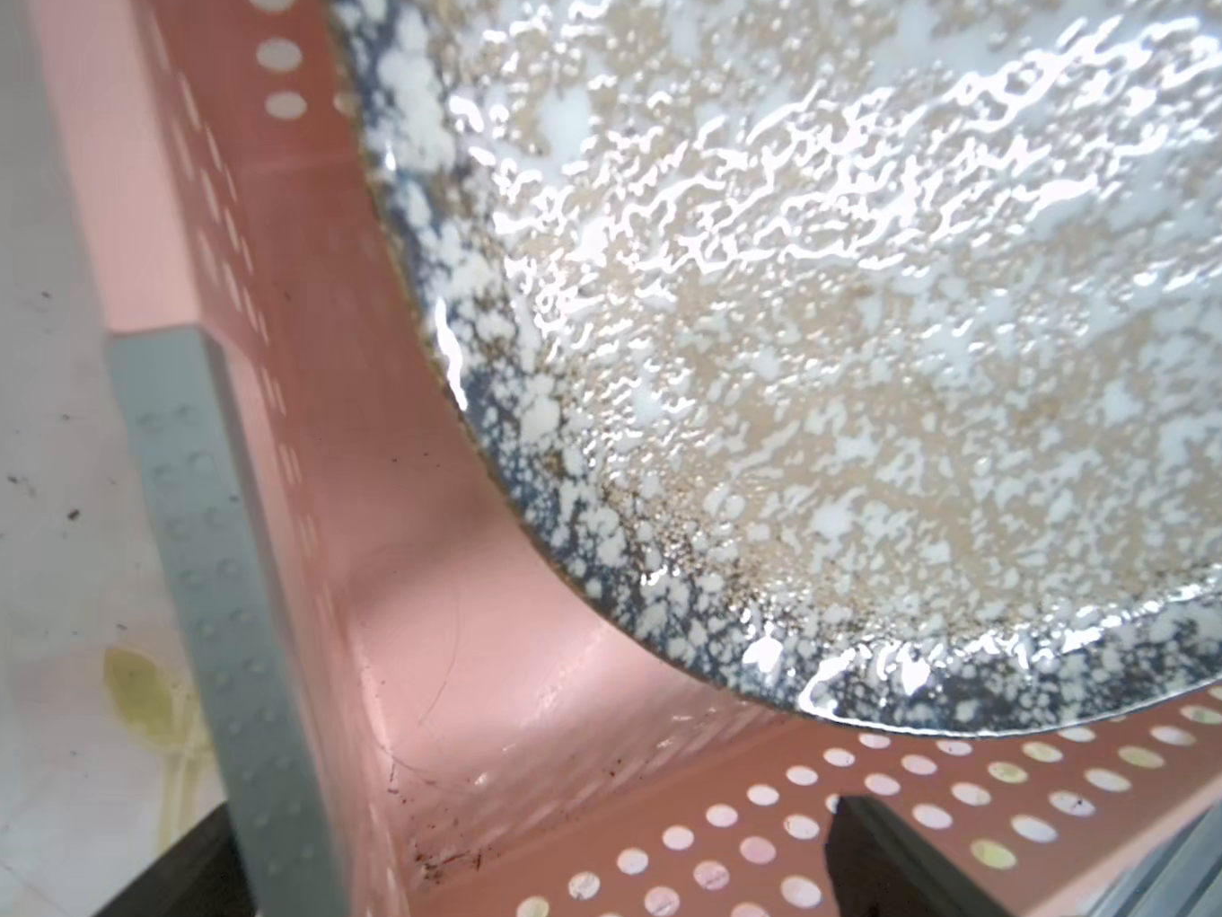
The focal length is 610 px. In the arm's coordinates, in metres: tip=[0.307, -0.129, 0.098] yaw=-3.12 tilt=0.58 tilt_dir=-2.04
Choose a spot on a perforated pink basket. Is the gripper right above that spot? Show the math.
Perforated pink basket: pixel (579, 817)
Going straight down, the gripper lands at: (466, 692)
Offset right in the picture ≈ 0.034 m
Offset up in the picture ≈ -0.038 m
Picture right, in the arm's axes = (cos(yaw), sin(yaw)) = (cos(-3.12), sin(-3.12)) = (-1.000, -0.022)
Picture up, in the arm's axes = (-sin(yaw), cos(yaw)) = (0.022, -1.000)
Move = offset right × picture right + offset up × picture up = 0.034 × (-1.000, -0.022) + (-0.038) × (0.022, -1.000) = (-0.035, 0.037) m
Target = tip + move = (0.307, -0.129) + (-0.035, 0.037) = (0.272, -0.092) m
Length of the move = √((-0.035)² + 0.037²) = 0.051 m
Lined up (within 0.02 m)? 0.051 ≥ 0.02, so no
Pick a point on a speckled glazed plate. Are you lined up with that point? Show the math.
Speckled glazed plate: pixel (914, 286)
Going straight down, the gripper lands at: (466, 692)
Offset right in the picture ≈ 0.073 m
Offset up in the picture ≈ 0.088 m
Picture right, in the arm's axes = (cos(yaw), sin(yaw)) = (cos(-3.12), sin(-3.12)) = (-1.000, -0.022)
Picture up, in the arm's axes = (-sin(yaw), cos(yaw)) = (0.022, -1.000)
Move = offset right × picture right + offset up × picture up = 0.073 × (-1.000, -0.022) + 0.088 × (0.022, -1.000) = (-0.071, -0.090) m
Target = tip + move = (0.307, -0.129) + (-0.071, -0.090) = (0.236, -0.219) m
Length of the move = √((-0.071)² + (-0.090)²) = 0.115 m
Lined up (within 0.02 m)? 0.115 ≥ 0.02, so no
